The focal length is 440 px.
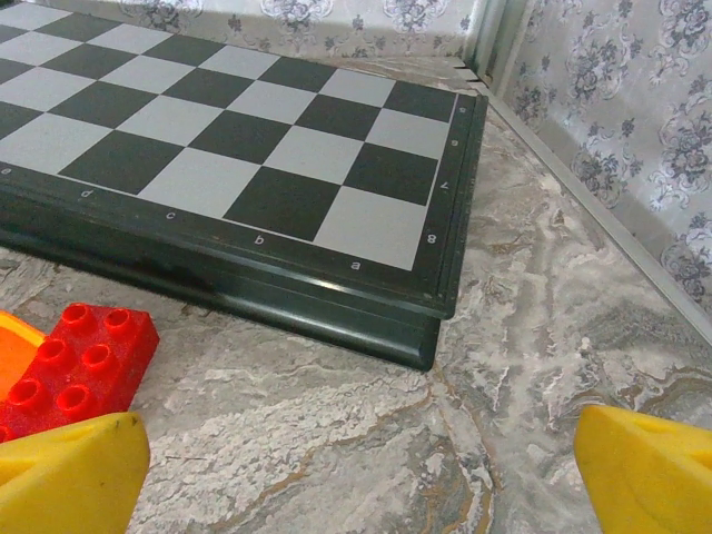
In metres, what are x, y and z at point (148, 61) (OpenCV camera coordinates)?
(-0.129, -0.127, 0.267)

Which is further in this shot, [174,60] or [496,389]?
[174,60]

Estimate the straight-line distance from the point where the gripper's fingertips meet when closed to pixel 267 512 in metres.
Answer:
0.075

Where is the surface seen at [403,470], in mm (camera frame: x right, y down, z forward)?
(17, 74, 157)

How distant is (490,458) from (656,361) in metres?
0.101

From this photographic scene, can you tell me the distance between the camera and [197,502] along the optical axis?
144mm

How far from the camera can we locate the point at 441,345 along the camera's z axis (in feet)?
0.638

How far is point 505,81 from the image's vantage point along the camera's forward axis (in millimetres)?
458

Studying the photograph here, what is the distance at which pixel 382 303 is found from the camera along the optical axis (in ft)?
0.518

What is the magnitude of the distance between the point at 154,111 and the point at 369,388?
0.593 feet

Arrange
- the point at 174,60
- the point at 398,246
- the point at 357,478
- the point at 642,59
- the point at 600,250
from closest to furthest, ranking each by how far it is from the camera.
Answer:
the point at 357,478 → the point at 398,246 → the point at 600,250 → the point at 174,60 → the point at 642,59

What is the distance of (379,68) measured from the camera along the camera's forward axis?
39.6 cm

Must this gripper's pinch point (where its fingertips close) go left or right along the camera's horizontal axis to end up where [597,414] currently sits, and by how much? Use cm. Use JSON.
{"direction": "right", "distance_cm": 4.8}

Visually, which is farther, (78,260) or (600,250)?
(600,250)

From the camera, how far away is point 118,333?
0.522ft

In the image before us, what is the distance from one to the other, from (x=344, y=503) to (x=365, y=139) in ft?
0.554

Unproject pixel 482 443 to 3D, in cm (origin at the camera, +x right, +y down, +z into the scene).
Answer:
(4.8, 6.8, 16.6)

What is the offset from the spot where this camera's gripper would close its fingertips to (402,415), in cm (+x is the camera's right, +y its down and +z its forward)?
(1.7, 2.3, 7.8)

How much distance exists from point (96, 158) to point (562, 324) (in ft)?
0.763

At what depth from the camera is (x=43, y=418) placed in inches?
5.49

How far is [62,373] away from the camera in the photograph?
0.492 feet

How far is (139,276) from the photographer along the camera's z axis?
0.639 ft

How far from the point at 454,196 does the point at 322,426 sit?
0.117 metres

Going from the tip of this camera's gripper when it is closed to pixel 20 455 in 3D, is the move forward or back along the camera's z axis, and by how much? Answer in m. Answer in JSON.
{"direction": "back", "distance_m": 0.020}

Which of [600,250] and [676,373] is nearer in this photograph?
[676,373]

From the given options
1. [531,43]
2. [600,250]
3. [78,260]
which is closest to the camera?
[78,260]
